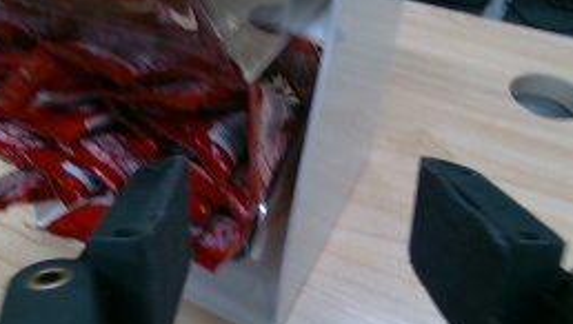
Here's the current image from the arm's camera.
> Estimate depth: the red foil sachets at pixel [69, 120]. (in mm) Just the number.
139
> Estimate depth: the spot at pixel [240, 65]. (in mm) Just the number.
105
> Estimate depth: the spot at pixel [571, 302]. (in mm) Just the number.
70
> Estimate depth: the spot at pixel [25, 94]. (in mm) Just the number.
127
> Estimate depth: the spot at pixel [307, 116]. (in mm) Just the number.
156
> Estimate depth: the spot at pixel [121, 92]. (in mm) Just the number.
128
